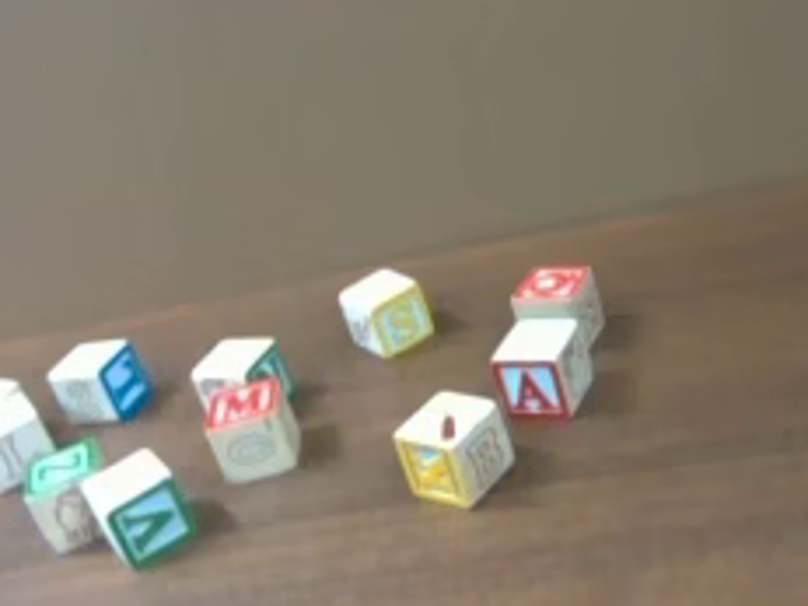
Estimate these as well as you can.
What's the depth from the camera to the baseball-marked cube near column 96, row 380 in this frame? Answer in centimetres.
54.6 centimetres
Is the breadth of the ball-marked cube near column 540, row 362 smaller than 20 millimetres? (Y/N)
N
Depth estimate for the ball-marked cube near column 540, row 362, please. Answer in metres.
0.457 metres
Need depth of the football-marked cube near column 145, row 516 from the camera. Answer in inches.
17.4 inches
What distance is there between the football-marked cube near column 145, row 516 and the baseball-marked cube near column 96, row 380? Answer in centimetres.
12.8 centimetres
